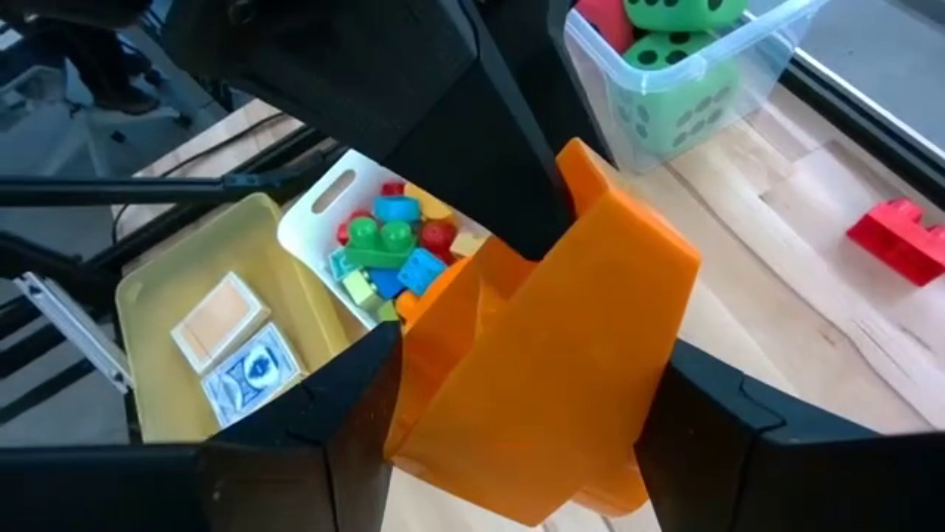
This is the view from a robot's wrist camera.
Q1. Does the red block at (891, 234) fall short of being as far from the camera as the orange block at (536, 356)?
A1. no

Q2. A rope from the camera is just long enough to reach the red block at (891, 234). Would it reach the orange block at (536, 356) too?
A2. yes

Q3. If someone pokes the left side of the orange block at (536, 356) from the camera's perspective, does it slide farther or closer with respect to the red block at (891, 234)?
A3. closer

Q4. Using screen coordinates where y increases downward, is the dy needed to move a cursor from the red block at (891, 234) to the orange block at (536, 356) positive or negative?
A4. positive

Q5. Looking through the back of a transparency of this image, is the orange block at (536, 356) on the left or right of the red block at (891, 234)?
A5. right

